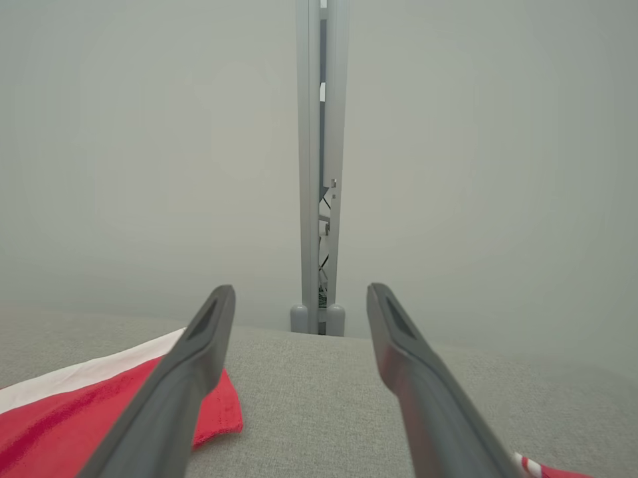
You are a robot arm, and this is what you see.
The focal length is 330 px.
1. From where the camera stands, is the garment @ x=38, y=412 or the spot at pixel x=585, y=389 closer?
The garment @ x=38, y=412.
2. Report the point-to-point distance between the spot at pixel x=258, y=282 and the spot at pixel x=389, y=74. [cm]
44.1 cm.
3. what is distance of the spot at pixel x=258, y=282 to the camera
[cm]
66.9 cm.
